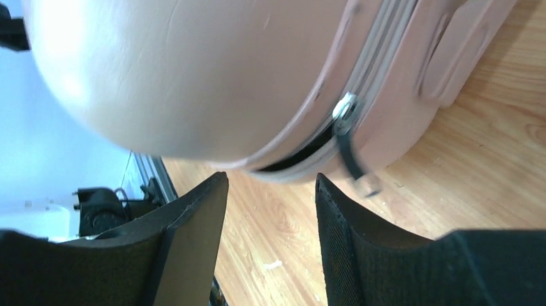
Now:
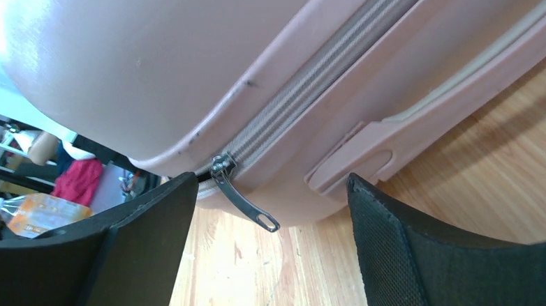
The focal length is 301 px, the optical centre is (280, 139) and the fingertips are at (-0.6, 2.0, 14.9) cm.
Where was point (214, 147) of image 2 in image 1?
[334, 94]
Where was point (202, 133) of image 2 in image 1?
[327, 81]
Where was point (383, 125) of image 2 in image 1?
[474, 2]
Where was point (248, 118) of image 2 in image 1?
[360, 47]
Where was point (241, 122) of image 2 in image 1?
[356, 53]
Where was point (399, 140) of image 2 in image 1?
[493, 9]
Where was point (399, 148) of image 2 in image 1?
[493, 19]
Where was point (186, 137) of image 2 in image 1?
[311, 94]
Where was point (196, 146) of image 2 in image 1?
[321, 99]
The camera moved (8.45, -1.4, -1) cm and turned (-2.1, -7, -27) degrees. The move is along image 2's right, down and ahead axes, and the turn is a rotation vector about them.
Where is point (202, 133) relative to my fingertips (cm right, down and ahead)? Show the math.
In image 1: (327, 81)
Lens distortion: small
With the camera's turn undone = (327, 81) rotated by (2.1, 7, 27) degrees = (390, 105)
Parallax in x = 390 - 202 = 188 px
Pixels from centre = 390 - 280 = 110 px
Depth = (focal length * move right - pixels from centre * move ahead) / parallax = (301 * 8.45 - 110 * (-1)) / 188 = (2543.45 - (-110)) / 188 = 2653.45 / 188 = 14.1 cm
Right of the camera = (x - centre x) * depth / focal length = (202 - 280) * 14.1 / 301 = -3.7 cm
Down from the camera = (y - centre y) * depth / focal length = (133 - 139) * 14.1 / 301 = -0.3 cm
Offset = (right, down, depth) - fingertips = (-3.7, -0.3, 14.1) - (-0.6, 2.0, 14.9) = (-3.1, -2.3, -0.8) cm
Would the fingertips close on that exact spot? no
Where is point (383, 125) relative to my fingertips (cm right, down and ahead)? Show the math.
In image 1: (474, 2)
Lens distortion: small
With the camera's turn undone = (474, 2) rotated by (2.1, 7, 27) degrees = (584, 99)
Parallax in x = 584 - 383 = 201 px
Pixels from centre = 584 - 280 = 304 px
Depth = (focal length * move right - pixels from centre * move ahead) / parallax = (301 * 8.45 - 304 * (-1)) / 201 = (2543.45 - (-304)) / 201 = 2847.45 / 201 = 14.2 cm
Right of the camera = (x - centre x) * depth / focal length = (383 - 280) * 14.2 / 301 = 4.9 cm
Down from the camera = (y - centre y) * depth / focal length = (125 - 139) * 14.2 / 301 = -0.7 cm
Offset = (right, down, depth) - fingertips = (4.9, -0.7, 14.2) - (-0.6, 2.0, 14.9) = (5.5, -2.7, -0.7) cm
Would the fingertips close on that exact spot? no
